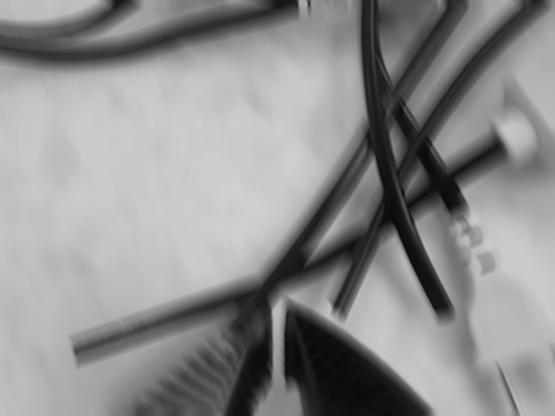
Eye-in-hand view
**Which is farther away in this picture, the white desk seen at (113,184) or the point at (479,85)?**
white desk seen at (113,184)

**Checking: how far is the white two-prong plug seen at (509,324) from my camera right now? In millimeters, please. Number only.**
116

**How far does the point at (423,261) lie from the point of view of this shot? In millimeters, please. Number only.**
122

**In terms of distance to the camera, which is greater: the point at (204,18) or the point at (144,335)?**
point at (204,18)

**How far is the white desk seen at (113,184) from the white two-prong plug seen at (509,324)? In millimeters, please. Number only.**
128

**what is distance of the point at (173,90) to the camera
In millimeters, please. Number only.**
168

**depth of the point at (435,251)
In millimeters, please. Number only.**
132

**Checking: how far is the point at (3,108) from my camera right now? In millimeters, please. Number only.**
193

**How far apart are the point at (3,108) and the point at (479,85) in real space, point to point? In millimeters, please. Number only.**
168

